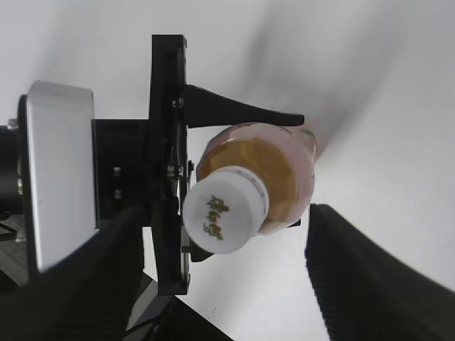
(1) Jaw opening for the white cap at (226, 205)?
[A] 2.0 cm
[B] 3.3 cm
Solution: [B]
